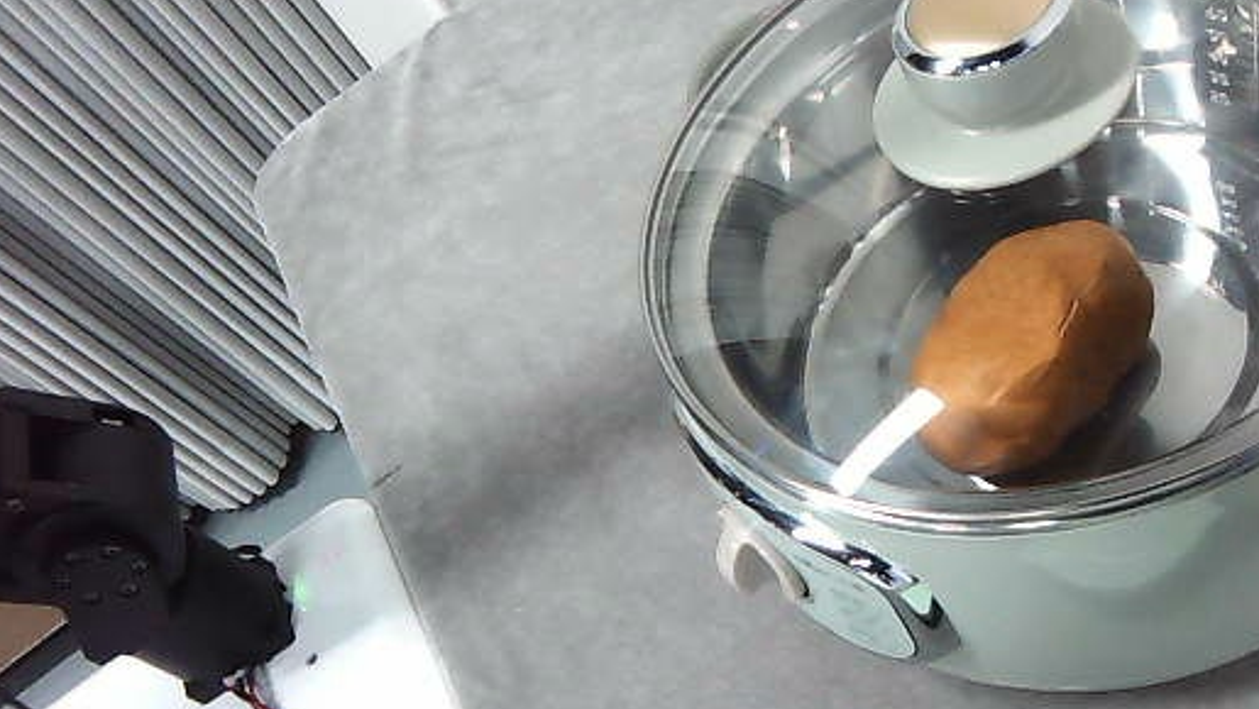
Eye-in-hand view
How wide is the potato seen at (1037, 333) where the fingers would close on it? Answer: 6.0 centimeters
Looking at this picture, how long is the potato seen at (1037, 333)? Answer: 9.0 centimeters
Depth estimate for the potato seen at (1037, 333), please. Answer: 33.3 centimeters
